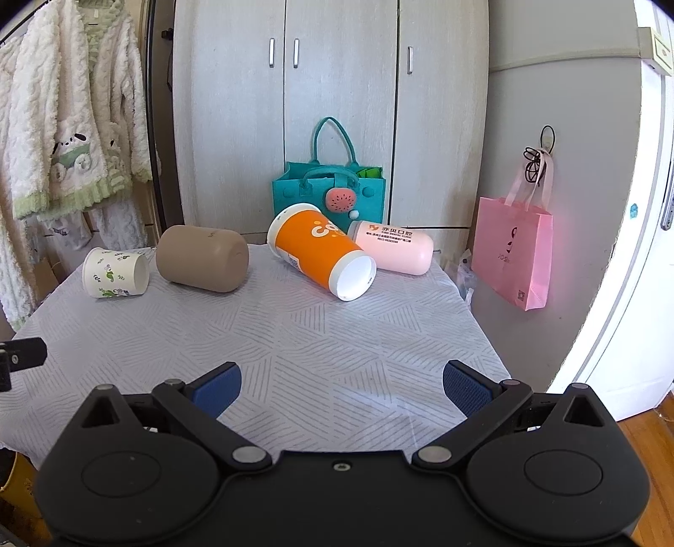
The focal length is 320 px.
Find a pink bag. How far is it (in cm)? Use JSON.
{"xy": [511, 252], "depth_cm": 79.1}
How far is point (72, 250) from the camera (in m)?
1.007
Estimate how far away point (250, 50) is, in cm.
70.4
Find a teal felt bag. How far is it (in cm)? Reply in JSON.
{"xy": [331, 195], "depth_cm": 76.4}
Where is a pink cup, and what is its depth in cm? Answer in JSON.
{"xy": [394, 246], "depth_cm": 40.4}
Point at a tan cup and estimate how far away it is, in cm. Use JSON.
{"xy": [202, 258], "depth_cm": 33.8}
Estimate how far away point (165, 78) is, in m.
0.884
